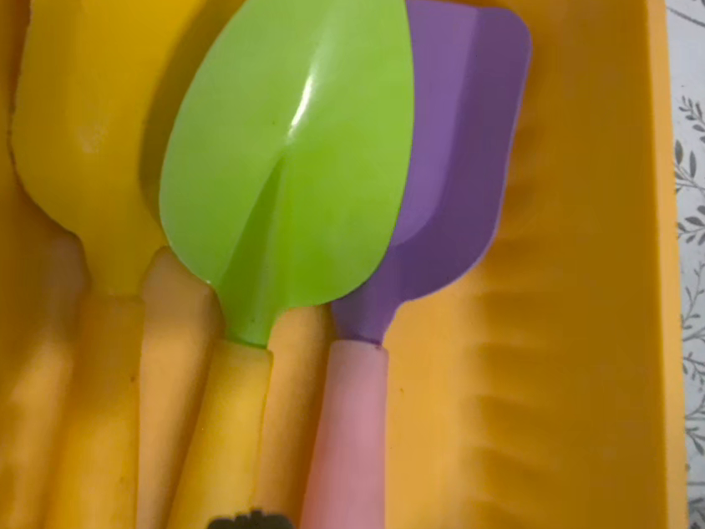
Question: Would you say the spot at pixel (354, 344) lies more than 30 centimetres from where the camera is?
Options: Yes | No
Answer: No

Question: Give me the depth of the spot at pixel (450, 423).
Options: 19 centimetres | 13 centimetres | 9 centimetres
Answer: 19 centimetres

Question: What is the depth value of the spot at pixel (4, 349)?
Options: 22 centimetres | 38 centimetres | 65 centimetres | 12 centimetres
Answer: 12 centimetres

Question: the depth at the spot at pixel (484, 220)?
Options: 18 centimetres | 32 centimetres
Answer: 18 centimetres

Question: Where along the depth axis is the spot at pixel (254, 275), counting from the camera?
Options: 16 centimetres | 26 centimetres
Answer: 16 centimetres

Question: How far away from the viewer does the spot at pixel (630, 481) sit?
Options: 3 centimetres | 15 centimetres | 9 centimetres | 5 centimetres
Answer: 15 centimetres

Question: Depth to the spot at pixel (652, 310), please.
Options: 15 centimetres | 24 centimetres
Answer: 15 centimetres

